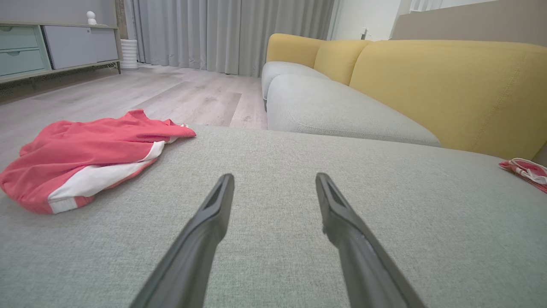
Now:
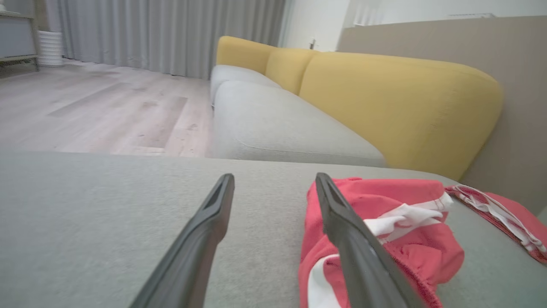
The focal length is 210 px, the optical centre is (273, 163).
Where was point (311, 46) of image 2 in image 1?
[362, 36]
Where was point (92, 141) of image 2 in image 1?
hidden
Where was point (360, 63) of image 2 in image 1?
[416, 48]
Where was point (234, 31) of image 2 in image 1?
[284, 29]
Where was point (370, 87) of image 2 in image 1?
[426, 72]
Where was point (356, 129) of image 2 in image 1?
[410, 116]
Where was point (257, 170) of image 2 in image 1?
[318, 138]
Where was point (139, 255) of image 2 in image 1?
[248, 174]
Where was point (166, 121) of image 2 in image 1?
[224, 113]
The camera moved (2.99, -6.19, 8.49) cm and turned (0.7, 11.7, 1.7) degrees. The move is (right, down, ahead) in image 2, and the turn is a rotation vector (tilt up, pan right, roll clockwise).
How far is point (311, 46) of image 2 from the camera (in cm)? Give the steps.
Same point in image 1: (362, 36)
Lens distortion: small
Corrected for the turn = (362, 36) rotated by (-0.7, -11.7, -1.7) degrees = (311, 45)
Disparity in y = 45 − 46 = -1 px, too small to triangulate
Depth ≈ 221.1 cm
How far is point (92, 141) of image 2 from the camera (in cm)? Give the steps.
Same point in image 1: hidden, so can't triangulate
Depth ≈ 104.2 cm
